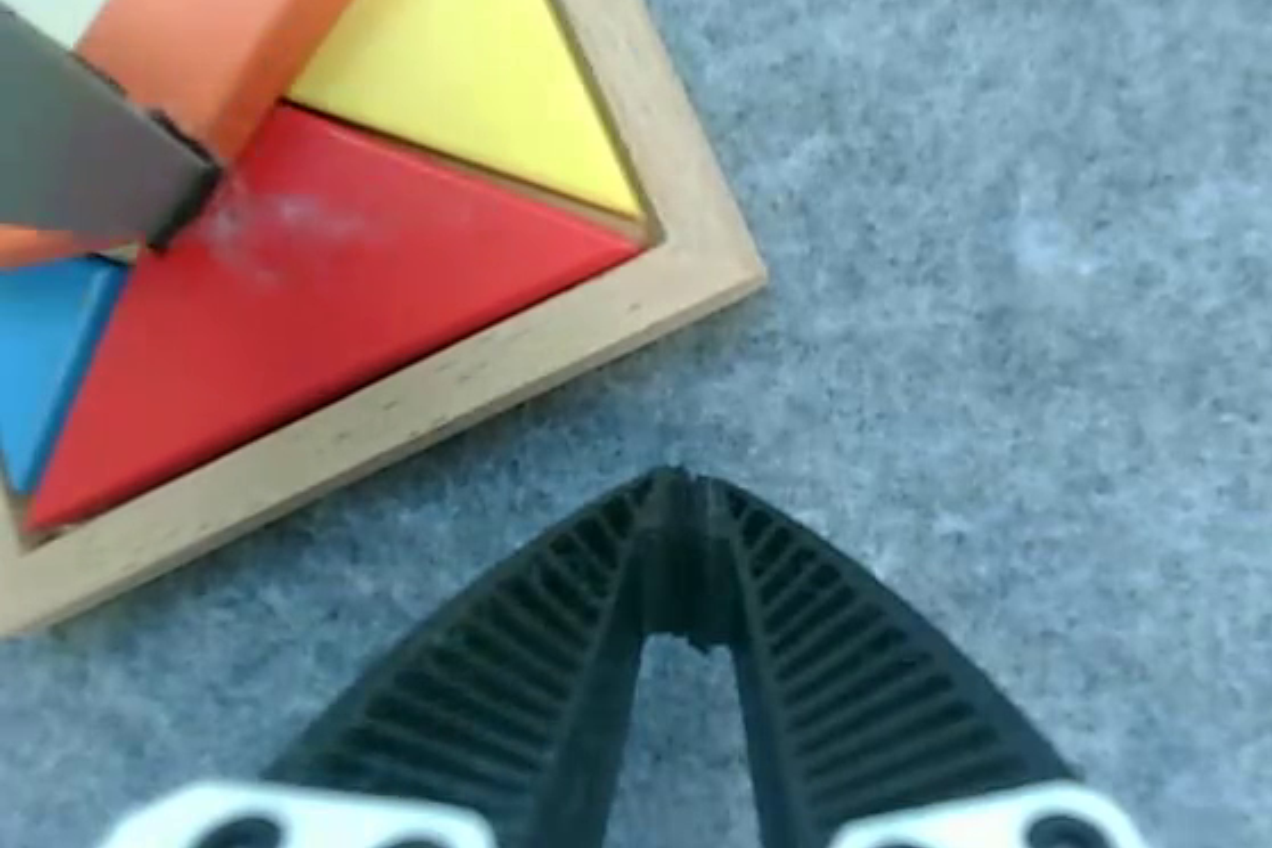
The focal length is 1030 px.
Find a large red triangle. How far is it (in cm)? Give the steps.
Position in the image: (347, 256)
Edge pixels: (231, 176), (337, 396)
Apparent span = √((337 − 231)² + (396 − 176)²) = 244 px
Physical span ≈ 3.4 cm
Distance from the camera = focal length × physical span / apparent span = 1030 × 3.4 / 244 = 14.4 cm
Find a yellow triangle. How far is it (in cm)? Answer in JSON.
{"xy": [447, 58], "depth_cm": 14.1}
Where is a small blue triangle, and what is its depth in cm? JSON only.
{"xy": [58, 304], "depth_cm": 14.5}
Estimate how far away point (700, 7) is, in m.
0.146
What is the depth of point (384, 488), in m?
0.144
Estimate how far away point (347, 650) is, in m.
0.142
